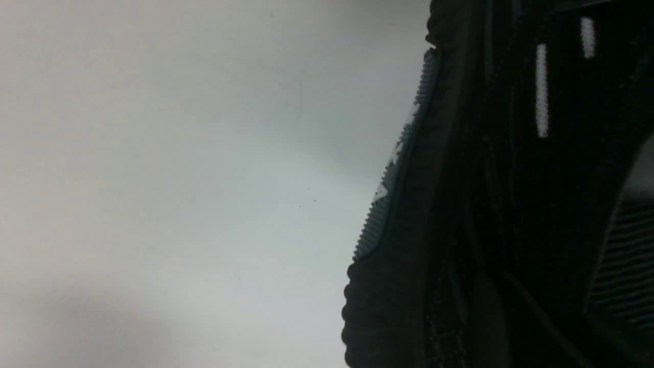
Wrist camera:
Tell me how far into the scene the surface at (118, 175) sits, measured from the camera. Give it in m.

0.21 metres

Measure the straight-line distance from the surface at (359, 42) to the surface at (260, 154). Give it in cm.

7 centimetres

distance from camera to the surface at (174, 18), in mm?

194 millimetres

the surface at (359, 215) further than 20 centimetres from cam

yes

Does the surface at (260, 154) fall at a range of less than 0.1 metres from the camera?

no

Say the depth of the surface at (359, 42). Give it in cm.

22 centimetres

